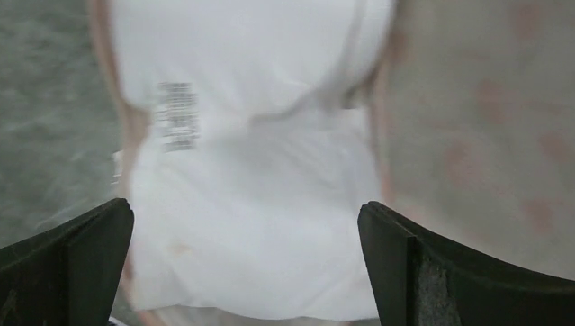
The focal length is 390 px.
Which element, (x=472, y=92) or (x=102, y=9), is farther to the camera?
(x=472, y=92)

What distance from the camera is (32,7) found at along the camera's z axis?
0.25 metres

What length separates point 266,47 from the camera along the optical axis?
22.2cm

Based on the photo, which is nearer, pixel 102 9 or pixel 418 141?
pixel 102 9

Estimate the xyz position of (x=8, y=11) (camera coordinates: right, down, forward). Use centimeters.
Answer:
(-19.2, -10.4, 25.2)

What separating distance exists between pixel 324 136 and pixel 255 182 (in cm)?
5.1

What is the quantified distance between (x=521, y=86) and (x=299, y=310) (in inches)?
8.08

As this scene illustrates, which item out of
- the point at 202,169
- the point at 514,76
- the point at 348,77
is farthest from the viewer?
the point at 514,76

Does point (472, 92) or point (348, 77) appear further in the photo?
point (472, 92)

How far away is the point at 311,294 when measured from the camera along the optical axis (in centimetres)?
24.7

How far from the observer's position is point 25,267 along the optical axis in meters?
0.08

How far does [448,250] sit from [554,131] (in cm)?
22.6

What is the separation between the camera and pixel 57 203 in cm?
27.5

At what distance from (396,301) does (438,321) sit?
0.086ft

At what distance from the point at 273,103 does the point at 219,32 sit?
5.0 cm

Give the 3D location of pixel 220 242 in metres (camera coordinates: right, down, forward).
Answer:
(-0.041, 0.048, 0.234)

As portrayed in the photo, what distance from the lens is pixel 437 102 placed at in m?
0.26

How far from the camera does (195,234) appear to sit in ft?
0.76

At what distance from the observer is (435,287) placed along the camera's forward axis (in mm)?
86

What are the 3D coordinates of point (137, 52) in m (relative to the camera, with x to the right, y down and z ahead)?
(-0.086, -0.063, 0.216)

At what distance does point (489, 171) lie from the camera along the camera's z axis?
27.3cm

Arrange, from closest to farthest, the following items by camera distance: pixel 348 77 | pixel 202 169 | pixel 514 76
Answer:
pixel 202 169
pixel 348 77
pixel 514 76

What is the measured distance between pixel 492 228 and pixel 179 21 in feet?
0.81
